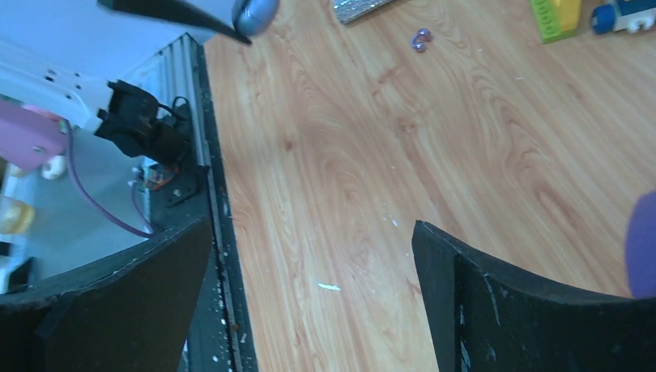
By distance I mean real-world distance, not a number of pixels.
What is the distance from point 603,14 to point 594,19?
1.0 cm

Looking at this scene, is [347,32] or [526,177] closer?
[526,177]

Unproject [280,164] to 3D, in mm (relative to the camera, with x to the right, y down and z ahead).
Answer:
(-68, -30, 500)

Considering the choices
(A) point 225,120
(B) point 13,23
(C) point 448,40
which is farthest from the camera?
(B) point 13,23

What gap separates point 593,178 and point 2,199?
3.280ft

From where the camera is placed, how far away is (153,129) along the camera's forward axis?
519mm

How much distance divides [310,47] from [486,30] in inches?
10.35

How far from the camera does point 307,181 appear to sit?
46.8cm

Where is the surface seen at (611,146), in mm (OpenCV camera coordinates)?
(274, -38, 334)

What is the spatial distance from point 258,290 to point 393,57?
0.362 m

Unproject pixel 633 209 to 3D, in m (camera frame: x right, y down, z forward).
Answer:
(0.271, 0.021, 0.308)

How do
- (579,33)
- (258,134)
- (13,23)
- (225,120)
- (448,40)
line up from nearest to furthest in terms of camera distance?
1. (579,33)
2. (448,40)
3. (258,134)
4. (225,120)
5. (13,23)

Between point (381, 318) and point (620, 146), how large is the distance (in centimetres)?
28.7

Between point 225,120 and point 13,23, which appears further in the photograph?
point 13,23

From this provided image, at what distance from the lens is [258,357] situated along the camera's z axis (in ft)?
1.327

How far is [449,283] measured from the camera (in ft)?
0.339

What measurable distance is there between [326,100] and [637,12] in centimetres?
35.1

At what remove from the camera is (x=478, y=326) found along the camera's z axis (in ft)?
0.280

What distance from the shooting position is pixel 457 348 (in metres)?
0.098

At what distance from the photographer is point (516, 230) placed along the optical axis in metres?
0.342

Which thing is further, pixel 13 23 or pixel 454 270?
pixel 13 23

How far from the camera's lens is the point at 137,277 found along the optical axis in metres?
0.090

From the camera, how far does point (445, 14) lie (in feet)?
1.558
